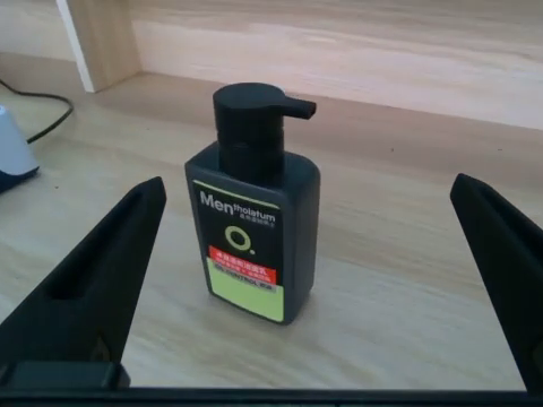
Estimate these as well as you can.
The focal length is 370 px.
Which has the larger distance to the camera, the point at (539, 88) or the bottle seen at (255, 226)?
the point at (539, 88)
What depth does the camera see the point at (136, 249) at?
9.9 cm
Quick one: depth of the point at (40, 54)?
67.2 cm
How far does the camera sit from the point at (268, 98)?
17.3 cm
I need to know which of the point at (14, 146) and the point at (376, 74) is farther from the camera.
the point at (376, 74)
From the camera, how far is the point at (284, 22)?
45.6 cm
